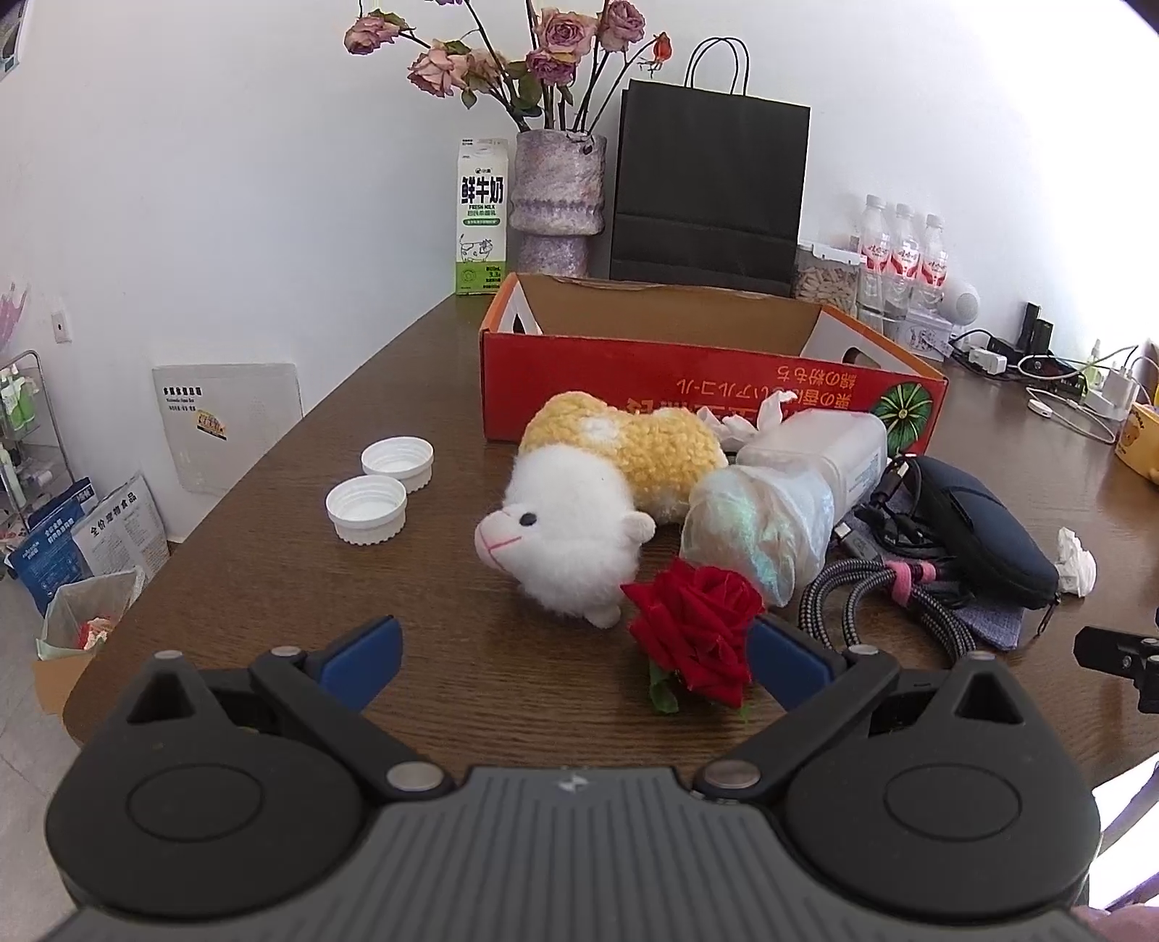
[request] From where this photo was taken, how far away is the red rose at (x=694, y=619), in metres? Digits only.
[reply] 0.170
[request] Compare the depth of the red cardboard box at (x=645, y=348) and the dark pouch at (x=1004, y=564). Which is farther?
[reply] red cardboard box
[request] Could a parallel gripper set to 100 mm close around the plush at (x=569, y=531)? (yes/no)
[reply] yes
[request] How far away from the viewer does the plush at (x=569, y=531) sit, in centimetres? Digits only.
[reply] 19.5
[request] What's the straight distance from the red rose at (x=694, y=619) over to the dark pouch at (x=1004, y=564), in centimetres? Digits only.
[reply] 16.4
